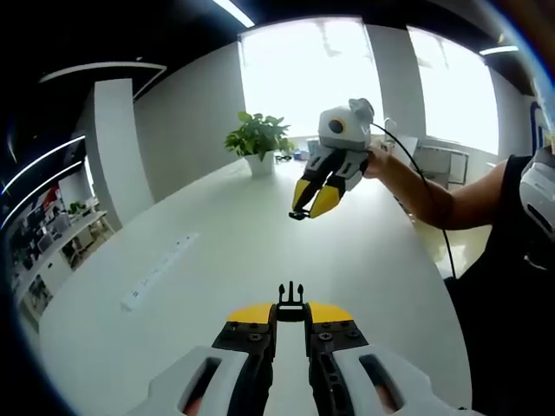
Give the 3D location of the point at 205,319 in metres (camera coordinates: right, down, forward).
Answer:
(-0.127, 0.159, 0.237)

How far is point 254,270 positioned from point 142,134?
3595 millimetres

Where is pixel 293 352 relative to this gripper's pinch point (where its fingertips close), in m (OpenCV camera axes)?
(0.012, 0.116, 0.059)

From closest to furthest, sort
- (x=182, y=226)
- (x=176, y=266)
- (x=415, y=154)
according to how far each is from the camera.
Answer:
(x=176, y=266), (x=182, y=226), (x=415, y=154)

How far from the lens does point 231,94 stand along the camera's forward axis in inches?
77.57

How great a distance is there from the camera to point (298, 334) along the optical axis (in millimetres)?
207

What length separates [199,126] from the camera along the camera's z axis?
220.6 centimetres

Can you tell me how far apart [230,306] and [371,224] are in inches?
13.90

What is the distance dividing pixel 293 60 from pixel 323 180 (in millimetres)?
2408

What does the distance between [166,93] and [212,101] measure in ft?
3.181

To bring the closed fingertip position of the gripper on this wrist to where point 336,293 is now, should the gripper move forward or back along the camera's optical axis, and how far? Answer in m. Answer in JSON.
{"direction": "forward", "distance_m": 0.135}

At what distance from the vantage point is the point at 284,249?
1.246 ft

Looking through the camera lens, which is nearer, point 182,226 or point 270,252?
point 270,252

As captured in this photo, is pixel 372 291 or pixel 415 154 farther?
pixel 415 154

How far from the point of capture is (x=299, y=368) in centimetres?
16.2

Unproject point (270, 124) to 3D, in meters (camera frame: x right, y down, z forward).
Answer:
(-0.079, -0.490, 0.867)

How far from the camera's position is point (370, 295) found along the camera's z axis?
24.0 centimetres

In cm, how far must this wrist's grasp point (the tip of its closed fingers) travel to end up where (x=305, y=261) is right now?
21.8

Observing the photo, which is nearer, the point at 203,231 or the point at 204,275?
the point at 204,275

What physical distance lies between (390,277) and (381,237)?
12.2 cm

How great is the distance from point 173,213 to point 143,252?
27.6cm

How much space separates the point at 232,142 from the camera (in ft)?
2.985

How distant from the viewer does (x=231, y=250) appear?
1.299 ft

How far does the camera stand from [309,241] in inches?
15.44

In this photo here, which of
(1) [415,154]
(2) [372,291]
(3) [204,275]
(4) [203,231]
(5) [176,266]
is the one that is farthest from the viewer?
(1) [415,154]

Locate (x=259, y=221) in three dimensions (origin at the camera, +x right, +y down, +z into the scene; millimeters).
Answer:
(-72, 9, 502)

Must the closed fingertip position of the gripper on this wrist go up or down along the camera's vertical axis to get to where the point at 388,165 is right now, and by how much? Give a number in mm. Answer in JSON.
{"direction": "up", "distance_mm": 151}
